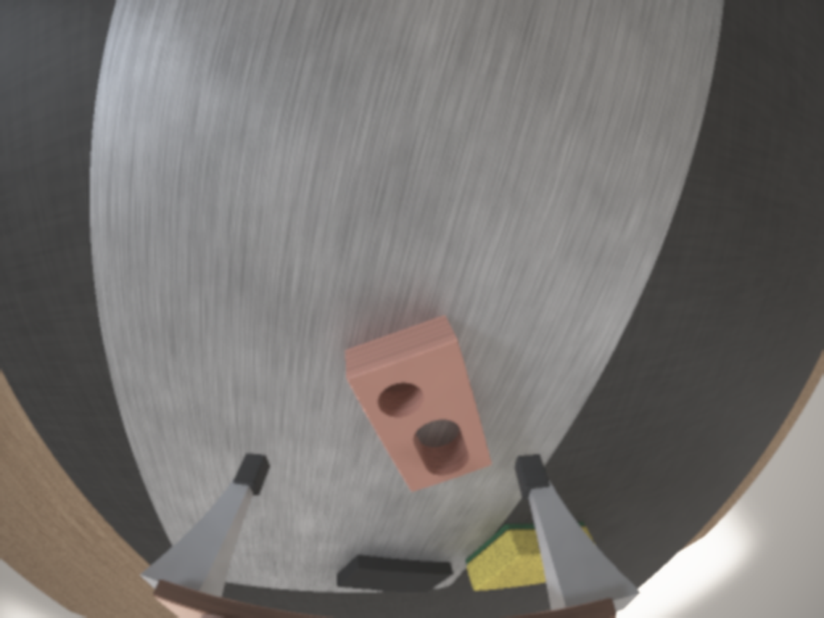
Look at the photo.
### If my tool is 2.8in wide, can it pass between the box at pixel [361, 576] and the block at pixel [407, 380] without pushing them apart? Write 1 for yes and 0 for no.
1

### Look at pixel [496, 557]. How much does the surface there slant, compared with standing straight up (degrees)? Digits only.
0

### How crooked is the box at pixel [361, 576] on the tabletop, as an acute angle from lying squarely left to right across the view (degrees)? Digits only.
30

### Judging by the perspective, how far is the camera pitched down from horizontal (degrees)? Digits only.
61

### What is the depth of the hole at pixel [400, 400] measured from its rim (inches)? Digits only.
0.8

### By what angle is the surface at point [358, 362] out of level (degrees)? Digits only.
90

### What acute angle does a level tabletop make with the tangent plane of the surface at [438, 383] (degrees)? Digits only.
0

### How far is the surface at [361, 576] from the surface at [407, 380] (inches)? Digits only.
9.1

